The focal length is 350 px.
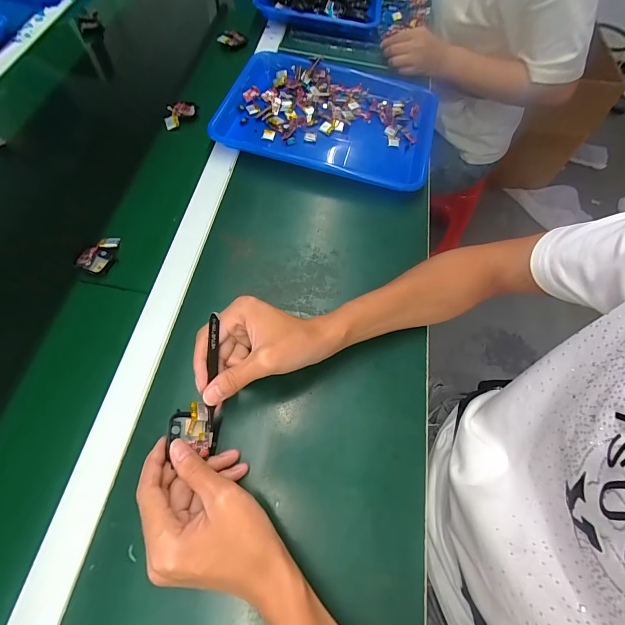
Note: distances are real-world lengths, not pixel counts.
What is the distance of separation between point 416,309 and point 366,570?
0.825 feet

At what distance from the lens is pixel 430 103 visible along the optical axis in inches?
23.34

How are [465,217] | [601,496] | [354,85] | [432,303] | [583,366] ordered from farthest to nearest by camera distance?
[465,217], [354,85], [432,303], [583,366], [601,496]

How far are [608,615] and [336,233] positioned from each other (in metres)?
0.420

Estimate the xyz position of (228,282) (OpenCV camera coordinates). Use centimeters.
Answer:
(-10.6, -3.8, 43.2)

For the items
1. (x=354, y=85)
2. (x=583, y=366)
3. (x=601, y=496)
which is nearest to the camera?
(x=601, y=496)

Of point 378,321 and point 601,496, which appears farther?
point 378,321

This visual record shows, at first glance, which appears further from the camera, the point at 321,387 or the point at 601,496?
the point at 321,387

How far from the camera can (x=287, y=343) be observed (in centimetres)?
31.0

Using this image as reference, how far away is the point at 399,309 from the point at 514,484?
21.1 cm

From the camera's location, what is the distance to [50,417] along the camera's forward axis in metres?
0.424

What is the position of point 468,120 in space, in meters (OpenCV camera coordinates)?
(0.345, -0.428, 0.761)

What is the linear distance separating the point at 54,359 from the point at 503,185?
1.657 meters

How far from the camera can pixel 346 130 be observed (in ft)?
1.819

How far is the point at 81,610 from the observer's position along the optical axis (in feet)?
0.950

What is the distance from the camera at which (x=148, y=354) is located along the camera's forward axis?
385mm

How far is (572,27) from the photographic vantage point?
531 mm

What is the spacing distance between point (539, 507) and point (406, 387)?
15.4cm

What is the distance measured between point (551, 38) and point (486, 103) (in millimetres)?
208

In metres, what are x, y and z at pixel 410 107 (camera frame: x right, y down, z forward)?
(0.168, -0.356, 0.591)

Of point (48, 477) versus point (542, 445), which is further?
point (48, 477)

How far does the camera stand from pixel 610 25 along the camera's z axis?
1.436m

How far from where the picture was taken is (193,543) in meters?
0.245
